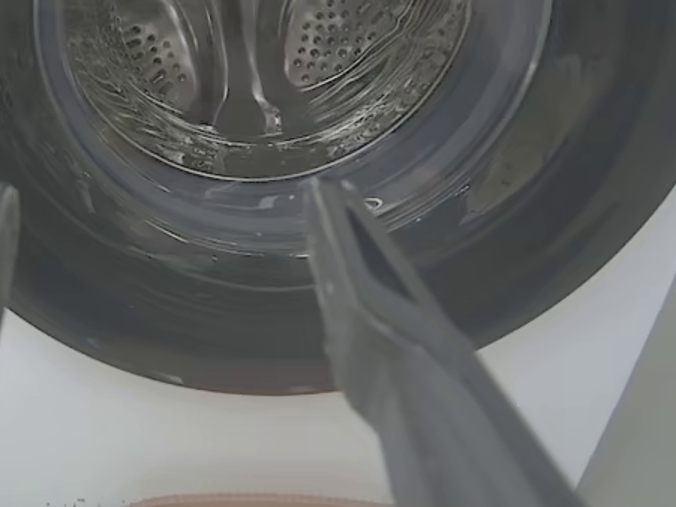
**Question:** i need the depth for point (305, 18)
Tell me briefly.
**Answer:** The distance from the camera to point (305, 18) is 48.2 cm.

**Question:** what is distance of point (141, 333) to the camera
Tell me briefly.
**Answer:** The camera sees point (141, 333) at a depth of 48.6 cm.

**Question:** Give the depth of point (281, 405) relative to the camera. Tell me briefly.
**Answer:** The z-distance from the camera to point (281, 405) is 59.3 cm.

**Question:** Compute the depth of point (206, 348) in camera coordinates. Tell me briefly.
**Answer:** Point (206, 348) sits 50.2 cm from the camera.

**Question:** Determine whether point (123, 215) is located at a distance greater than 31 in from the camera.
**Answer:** No.

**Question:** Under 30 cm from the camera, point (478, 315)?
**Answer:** No.

